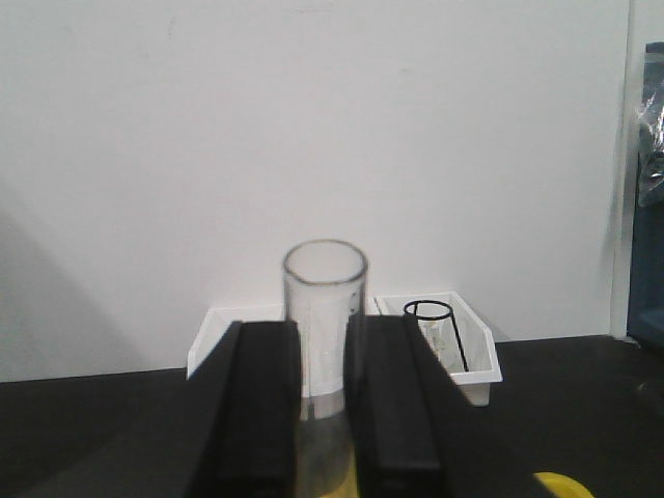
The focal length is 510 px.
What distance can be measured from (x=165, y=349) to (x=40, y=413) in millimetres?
217

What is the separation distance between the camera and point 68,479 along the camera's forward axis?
65mm

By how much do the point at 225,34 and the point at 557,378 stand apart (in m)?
0.79

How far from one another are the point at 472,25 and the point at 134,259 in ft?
2.35

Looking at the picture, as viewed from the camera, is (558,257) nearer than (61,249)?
No

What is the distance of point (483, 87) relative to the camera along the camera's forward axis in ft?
2.96

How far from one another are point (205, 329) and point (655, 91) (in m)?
0.87

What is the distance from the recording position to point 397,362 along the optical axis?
0.10 meters

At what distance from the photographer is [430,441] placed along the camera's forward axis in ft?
0.25

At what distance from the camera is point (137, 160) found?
2.904ft

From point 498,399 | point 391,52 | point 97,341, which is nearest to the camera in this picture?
point 498,399

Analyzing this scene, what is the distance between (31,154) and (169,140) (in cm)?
22.9

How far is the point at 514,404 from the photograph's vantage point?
792 millimetres

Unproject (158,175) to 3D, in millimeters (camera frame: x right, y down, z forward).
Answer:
(-281, -89, 893)

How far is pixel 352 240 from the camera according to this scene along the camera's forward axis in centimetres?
94.3

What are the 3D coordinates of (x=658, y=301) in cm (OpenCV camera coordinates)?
(64.1, 14.1, 97.9)

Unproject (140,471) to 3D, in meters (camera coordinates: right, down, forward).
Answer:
(-0.023, 0.031, 0.066)

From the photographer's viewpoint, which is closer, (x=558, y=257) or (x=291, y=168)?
(x=291, y=168)

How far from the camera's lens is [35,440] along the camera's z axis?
0.77m

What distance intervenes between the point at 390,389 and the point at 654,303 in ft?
3.58

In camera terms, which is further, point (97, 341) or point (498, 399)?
point (97, 341)

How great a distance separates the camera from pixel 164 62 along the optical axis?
854mm

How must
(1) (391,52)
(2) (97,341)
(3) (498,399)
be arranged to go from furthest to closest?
(2) (97,341)
(1) (391,52)
(3) (498,399)
